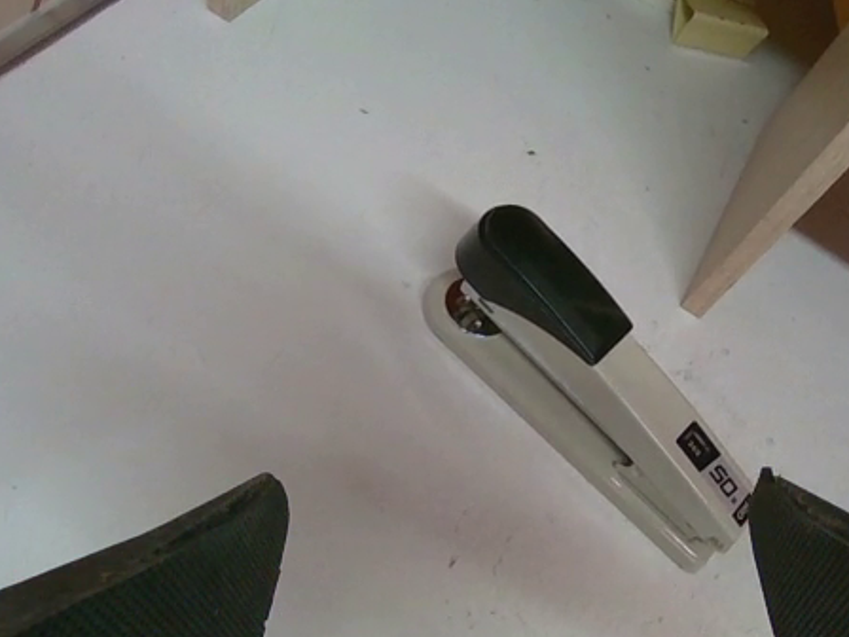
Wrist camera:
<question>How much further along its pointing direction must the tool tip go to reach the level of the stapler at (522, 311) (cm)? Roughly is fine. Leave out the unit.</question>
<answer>11</answer>
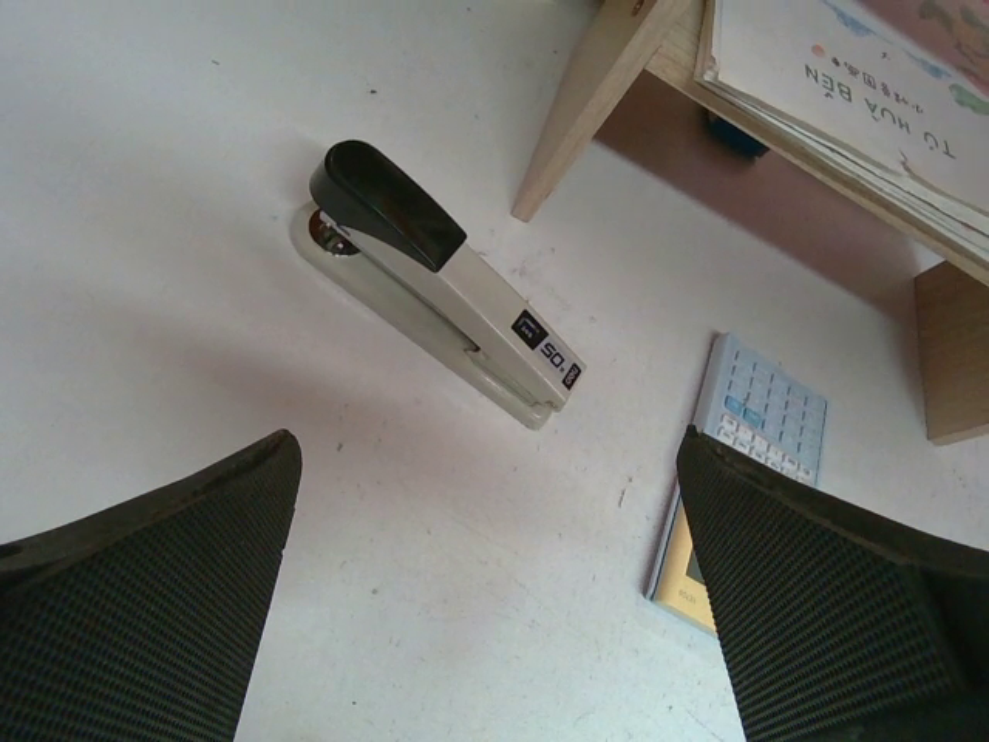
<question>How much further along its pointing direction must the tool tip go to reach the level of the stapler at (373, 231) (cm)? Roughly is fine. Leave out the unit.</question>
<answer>12</answer>
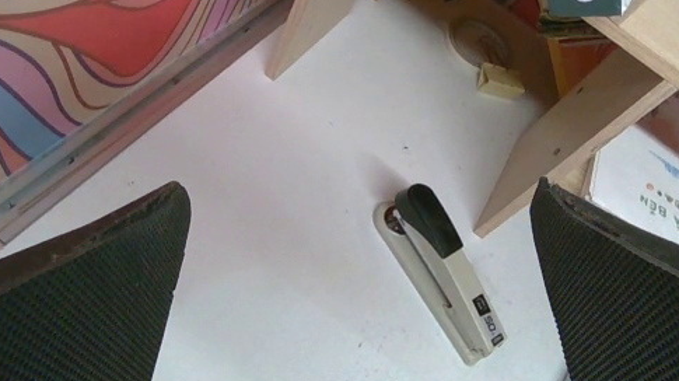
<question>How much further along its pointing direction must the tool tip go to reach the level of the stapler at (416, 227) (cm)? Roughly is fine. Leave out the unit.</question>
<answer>14</answer>
